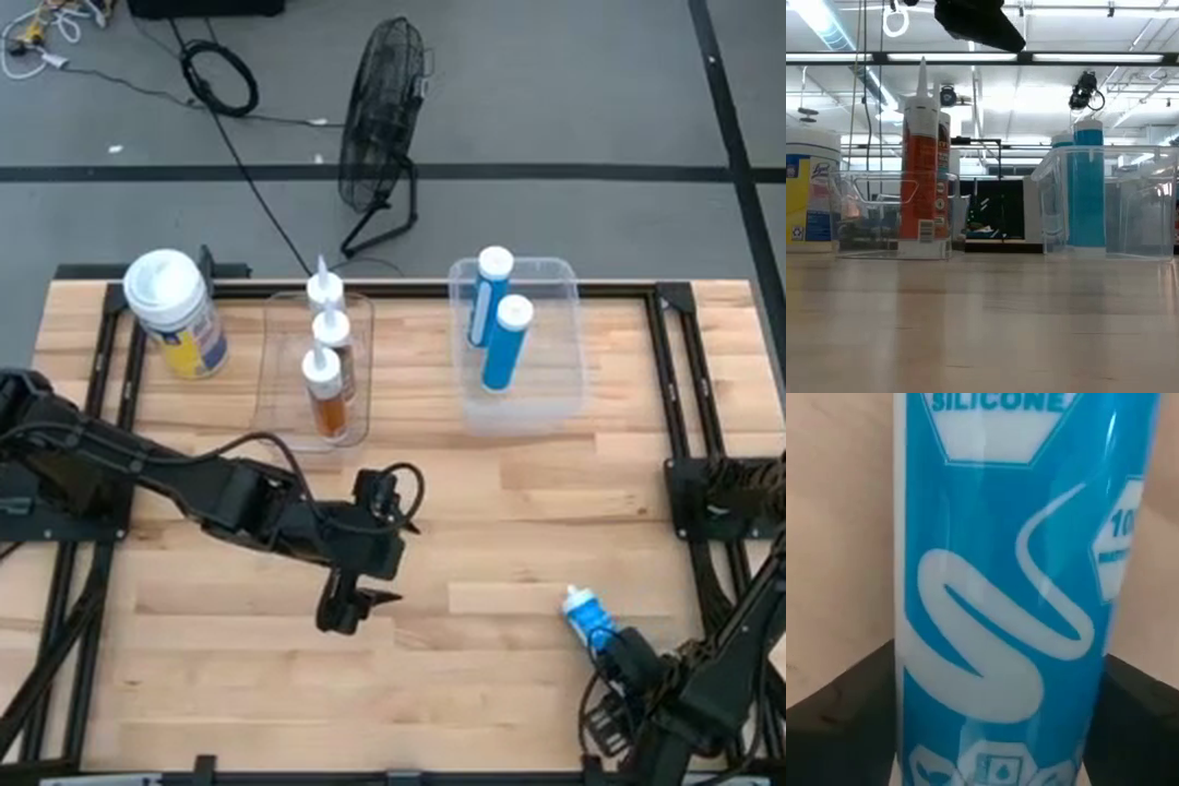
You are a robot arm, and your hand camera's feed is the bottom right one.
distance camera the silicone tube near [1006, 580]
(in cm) 5.8cm.
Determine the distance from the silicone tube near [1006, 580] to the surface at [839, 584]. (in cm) 5.7cm.
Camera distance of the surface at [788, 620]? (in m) 0.096m.
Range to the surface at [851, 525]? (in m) 0.090m.
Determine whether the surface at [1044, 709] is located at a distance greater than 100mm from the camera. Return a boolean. False
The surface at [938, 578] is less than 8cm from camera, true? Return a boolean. True
